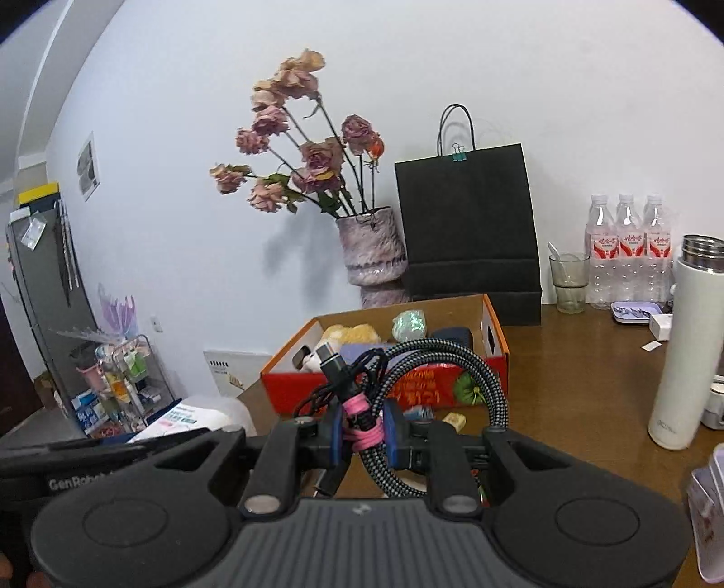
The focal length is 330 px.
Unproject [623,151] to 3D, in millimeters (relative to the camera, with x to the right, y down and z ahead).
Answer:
(501, -338, 435)

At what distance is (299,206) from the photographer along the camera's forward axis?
833mm

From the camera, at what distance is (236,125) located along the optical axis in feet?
2.668

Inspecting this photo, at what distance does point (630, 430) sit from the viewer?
0.271 meters

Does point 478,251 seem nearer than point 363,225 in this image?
Yes

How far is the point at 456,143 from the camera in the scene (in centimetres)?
59.6

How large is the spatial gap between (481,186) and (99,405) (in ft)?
8.965

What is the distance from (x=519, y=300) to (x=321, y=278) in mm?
526

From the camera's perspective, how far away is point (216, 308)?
1.167 m

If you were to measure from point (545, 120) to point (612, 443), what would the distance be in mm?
575

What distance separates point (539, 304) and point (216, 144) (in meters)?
0.994

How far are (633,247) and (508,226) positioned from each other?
26.5 centimetres

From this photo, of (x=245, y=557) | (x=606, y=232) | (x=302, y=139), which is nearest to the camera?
(x=245, y=557)

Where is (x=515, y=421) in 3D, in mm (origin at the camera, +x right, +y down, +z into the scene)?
(178, 111, 353)

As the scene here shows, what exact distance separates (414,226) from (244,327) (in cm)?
75.7

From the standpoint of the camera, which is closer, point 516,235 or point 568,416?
point 568,416

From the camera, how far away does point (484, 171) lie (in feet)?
1.685

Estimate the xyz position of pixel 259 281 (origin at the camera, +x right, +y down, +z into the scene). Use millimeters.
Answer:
(-323, -142, 1011)

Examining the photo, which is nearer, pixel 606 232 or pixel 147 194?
pixel 606 232

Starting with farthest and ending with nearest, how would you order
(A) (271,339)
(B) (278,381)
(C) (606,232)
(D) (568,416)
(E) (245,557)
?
(A) (271,339) → (C) (606,232) → (B) (278,381) → (D) (568,416) → (E) (245,557)

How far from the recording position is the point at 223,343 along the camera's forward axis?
123.7cm

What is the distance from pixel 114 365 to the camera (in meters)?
1.408

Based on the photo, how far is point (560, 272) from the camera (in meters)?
0.558
